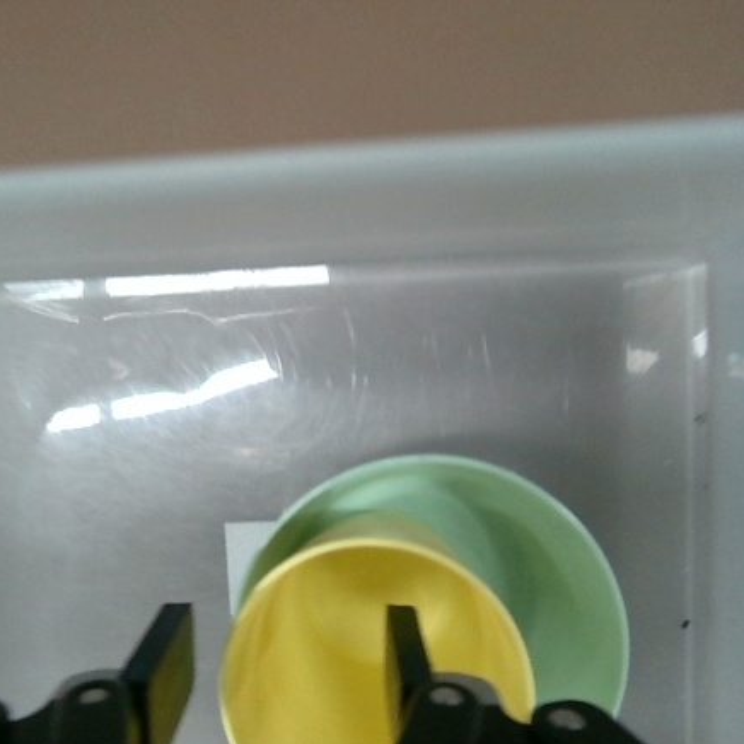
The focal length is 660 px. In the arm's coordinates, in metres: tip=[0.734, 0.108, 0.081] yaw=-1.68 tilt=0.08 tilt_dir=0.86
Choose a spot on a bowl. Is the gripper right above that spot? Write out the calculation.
Bowl: at (553, 565)
Going straight down, the gripper lands at: (306, 602)
Offset right in the image ≈ 0.083 m
Offset up in the image ≈ 0.008 m
Image right, in the arm's axes = (cos(yaw), sin(yaw)) = (cos(-1.68), sin(-1.68)) = (-0.109, -0.994)
Image up, in the arm's axes = (-sin(yaw), cos(yaw)) = (0.994, -0.109)
Move = offset right × image right + offset up × image up = 0.083 × (-0.109, -0.994) + 0.008 × (0.994, -0.109) = (-0.001, -0.083) m
Goal = tip + move = (0.734, 0.108) + (-0.001, -0.083) = (0.733, 0.025) m
Length of the move = √((-0.001)² + (-0.083)²) = 0.083 m
Lined up (within 0.02 m)? 0.083 ≥ 0.02, so no
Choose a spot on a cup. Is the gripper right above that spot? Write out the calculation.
Cup: at (323, 700)
Going straight down, the gripper lands at: (306, 602)
Offset right in the image ≈ 0.007 m
Offset up in the image ≈ -0.023 m
Image right, in the arm's axes = (cos(yaw), sin(yaw)) = (cos(-1.68), sin(-1.68)) = (-0.109, -0.994)
Image up, in the arm's axes = (-sin(yaw), cos(yaw)) = (0.994, -0.109)
Move = offset right × image right + offset up × image up = 0.007 × (-0.109, -0.994) + (-0.023) × (0.994, -0.109) = (-0.024, -0.004) m
Goal = tip + move = (0.734, 0.108) + (-0.024, -0.004) = (0.710, 0.104) m
Length of the move = √((-0.024)² + (-0.004)²) = 0.024 m
Lined up (within 0.02 m)? 0.024 ≥ 0.02, so no
